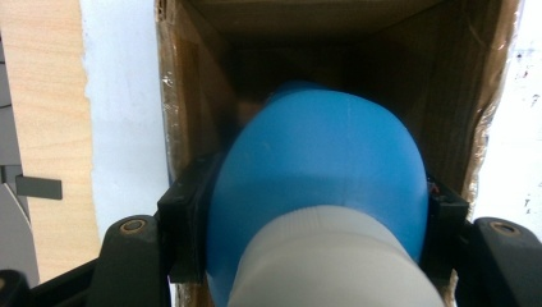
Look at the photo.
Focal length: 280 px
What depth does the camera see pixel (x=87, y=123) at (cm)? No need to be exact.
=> Roughly 27 centimeters.
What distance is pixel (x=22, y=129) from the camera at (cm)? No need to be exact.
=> Roughly 27 centimeters.
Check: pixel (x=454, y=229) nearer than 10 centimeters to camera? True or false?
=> True.
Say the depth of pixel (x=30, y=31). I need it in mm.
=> Roughly 248 millimeters.
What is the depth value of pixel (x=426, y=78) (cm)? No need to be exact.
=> Roughly 11 centimeters.
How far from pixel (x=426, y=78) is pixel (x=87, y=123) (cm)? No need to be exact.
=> Roughly 28 centimeters.
